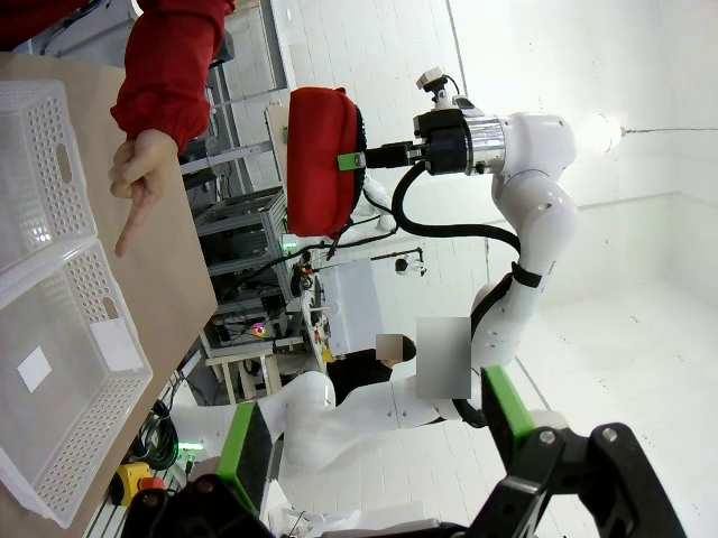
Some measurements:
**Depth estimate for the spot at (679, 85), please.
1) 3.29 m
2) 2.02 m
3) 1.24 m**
1

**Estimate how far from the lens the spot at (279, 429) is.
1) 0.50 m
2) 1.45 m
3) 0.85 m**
3

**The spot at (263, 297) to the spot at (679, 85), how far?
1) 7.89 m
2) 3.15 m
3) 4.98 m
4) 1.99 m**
3

